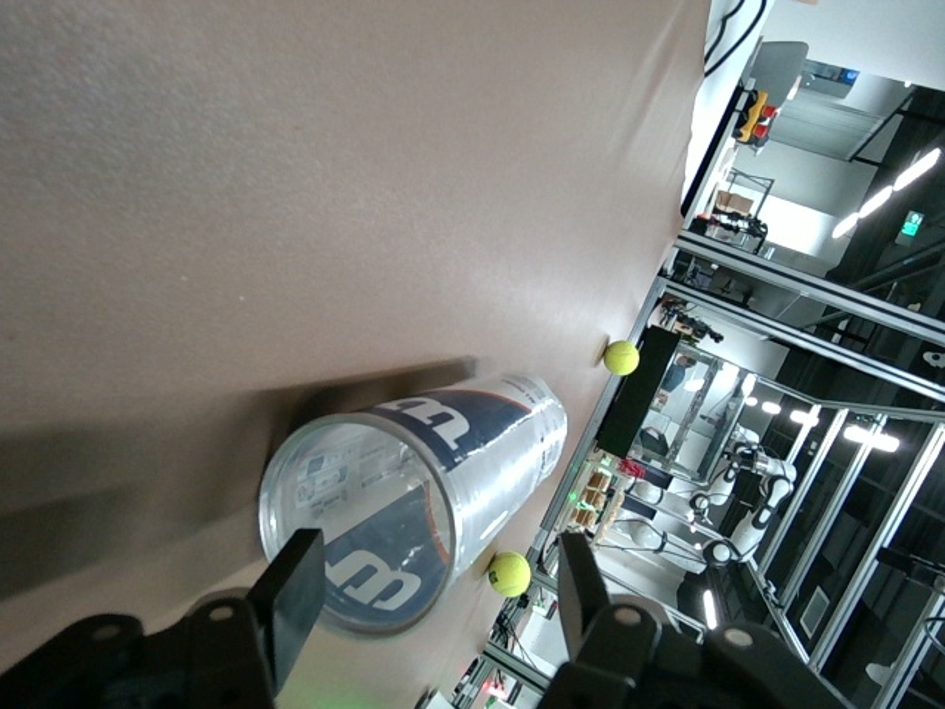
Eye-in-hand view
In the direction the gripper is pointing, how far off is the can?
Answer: 8.9 centimetres.
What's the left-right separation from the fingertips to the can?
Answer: 2.0 centimetres to the left.
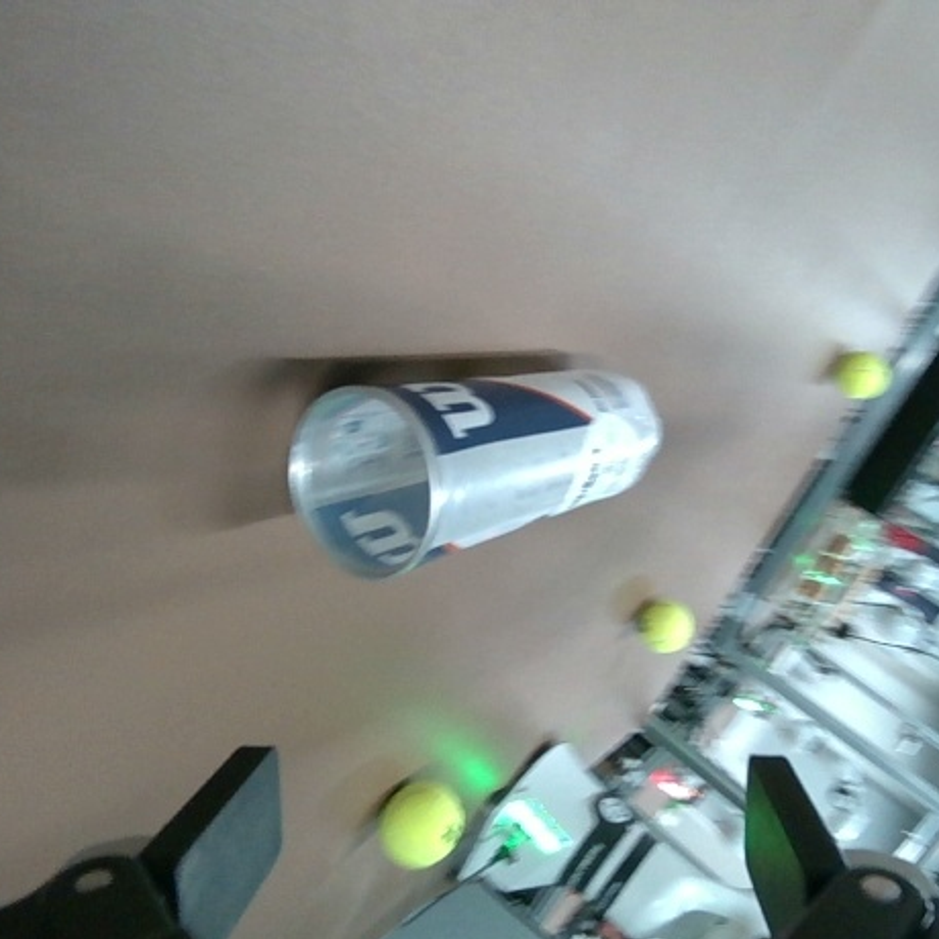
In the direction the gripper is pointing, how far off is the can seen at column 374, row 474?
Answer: 17.6 centimetres.
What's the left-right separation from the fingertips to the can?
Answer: 7.0 centimetres to the left.
